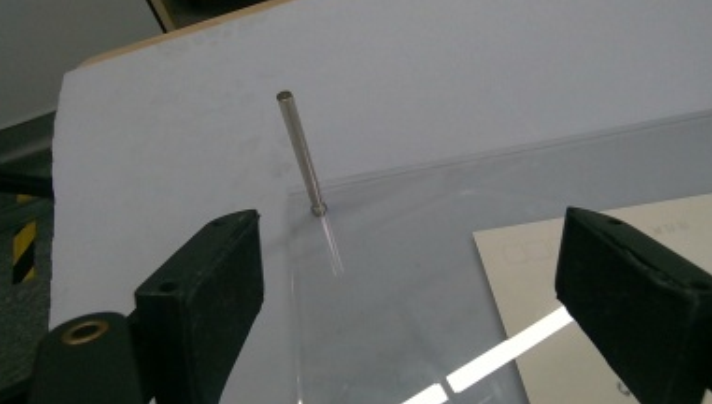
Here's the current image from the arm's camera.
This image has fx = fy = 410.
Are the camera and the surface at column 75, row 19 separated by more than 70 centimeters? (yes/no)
Yes.

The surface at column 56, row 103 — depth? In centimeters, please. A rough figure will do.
Around 120 centimeters.

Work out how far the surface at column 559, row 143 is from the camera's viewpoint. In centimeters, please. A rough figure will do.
Around 21 centimeters.

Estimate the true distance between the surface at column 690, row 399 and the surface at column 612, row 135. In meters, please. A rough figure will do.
Around 0.18 meters.

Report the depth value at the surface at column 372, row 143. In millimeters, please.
Around 229 millimeters.

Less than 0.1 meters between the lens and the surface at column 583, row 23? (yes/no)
No.

